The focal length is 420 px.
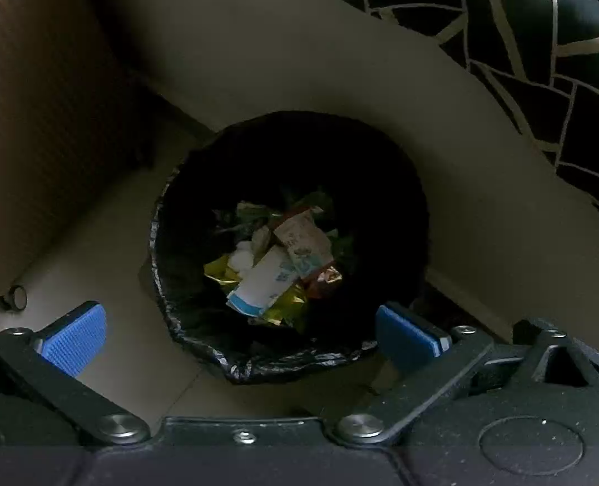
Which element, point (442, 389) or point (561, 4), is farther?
point (561, 4)

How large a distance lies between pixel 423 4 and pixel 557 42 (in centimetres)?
9.8

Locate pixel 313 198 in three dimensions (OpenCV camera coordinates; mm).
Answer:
(19, -59, 552)

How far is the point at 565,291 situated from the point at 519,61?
0.34m

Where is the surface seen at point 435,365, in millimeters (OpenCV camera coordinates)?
(29, 26, 83)

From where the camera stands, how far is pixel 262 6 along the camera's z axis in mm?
383

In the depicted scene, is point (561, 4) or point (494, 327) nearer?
point (561, 4)

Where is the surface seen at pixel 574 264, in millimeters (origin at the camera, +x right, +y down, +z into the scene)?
(313, 32, 395)

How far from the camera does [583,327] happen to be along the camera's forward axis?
0.48 metres

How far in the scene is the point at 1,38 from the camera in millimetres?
343

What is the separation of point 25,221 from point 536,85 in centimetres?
72.8

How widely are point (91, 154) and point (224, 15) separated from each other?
1.230 feet

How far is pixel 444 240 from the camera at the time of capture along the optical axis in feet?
1.83

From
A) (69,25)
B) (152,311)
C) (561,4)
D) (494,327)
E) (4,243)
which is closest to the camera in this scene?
(561,4)

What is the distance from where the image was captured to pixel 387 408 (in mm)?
68

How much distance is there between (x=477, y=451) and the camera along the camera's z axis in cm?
5.4

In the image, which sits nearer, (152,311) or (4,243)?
(4,243)

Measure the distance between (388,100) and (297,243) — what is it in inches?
8.47

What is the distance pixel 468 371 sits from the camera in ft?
0.27

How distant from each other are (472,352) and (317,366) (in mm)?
293

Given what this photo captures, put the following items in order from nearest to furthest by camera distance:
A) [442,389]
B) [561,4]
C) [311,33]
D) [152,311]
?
[442,389]
[561,4]
[311,33]
[152,311]

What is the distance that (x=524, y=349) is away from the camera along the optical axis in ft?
0.30

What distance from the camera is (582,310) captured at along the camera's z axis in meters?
0.45
